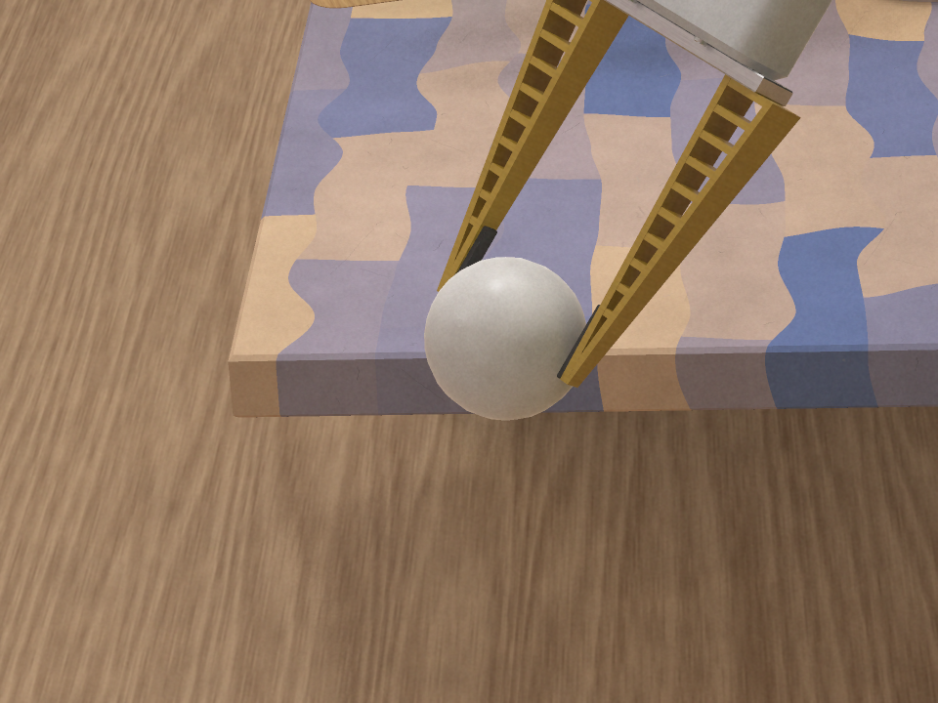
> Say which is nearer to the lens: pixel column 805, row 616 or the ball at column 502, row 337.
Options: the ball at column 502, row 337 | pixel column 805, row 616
the ball at column 502, row 337
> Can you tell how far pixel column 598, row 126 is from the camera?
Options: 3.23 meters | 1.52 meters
1.52 meters
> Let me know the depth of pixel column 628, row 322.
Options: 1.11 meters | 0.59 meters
1.11 meters
